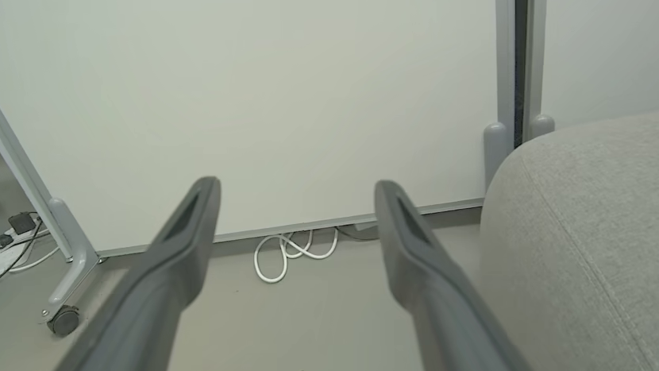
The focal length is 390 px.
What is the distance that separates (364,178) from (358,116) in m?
0.14

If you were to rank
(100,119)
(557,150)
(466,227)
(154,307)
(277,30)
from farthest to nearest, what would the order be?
(466,227), (100,119), (277,30), (557,150), (154,307)

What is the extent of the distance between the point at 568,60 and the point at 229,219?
0.71 meters

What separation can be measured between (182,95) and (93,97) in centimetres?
18.2

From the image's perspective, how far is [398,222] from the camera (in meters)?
0.09

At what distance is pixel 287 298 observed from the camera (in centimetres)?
79.5

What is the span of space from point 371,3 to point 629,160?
1.403 ft

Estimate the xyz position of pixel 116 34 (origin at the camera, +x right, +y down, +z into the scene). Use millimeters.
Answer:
(-380, -269, 654)

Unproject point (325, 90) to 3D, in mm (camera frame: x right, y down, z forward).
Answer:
(-7, -172, 703)

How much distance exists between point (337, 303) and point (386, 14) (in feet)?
1.73

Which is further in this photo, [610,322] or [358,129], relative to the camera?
[358,129]

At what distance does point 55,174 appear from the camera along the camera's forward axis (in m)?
0.82

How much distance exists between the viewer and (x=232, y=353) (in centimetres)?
70.4

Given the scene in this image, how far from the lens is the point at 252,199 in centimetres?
83.6

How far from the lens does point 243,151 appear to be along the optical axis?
30.48 inches

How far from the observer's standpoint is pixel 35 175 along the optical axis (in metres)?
0.82

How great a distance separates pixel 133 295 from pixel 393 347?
65.8 cm

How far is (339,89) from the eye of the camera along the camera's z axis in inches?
27.61

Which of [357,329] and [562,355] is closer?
[562,355]

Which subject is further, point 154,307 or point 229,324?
point 229,324

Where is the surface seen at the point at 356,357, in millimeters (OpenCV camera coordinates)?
(43, 284, 658)

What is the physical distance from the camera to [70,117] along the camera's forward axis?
743 millimetres

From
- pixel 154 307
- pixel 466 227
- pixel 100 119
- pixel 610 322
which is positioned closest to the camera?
pixel 154 307
